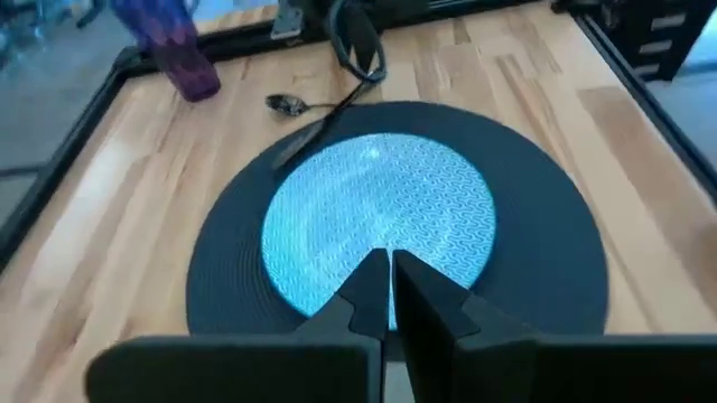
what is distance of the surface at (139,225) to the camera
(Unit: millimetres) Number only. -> 419
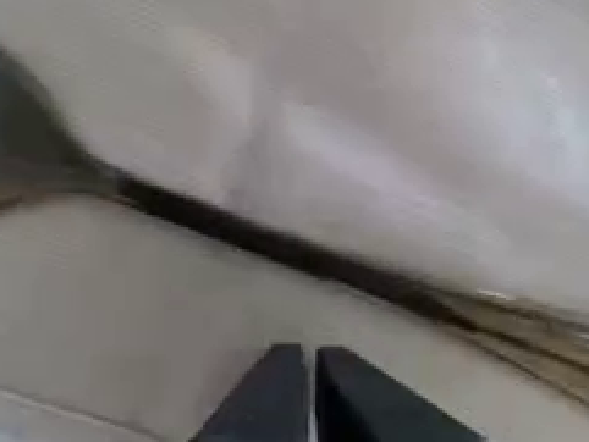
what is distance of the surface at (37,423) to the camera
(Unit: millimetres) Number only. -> 103
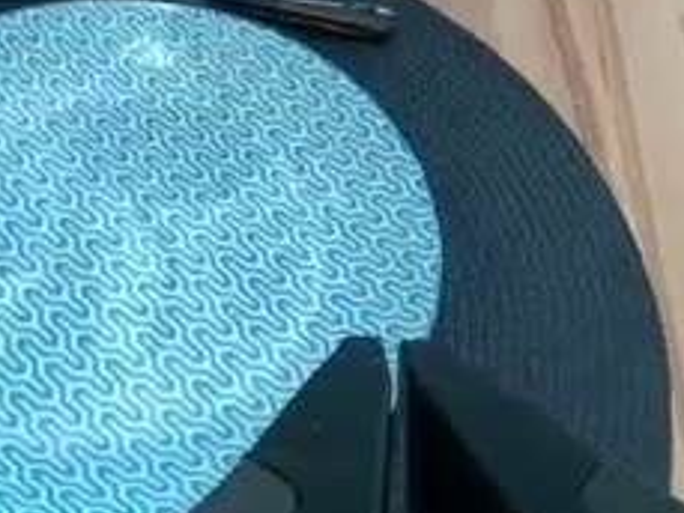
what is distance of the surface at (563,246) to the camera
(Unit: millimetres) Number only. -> 364
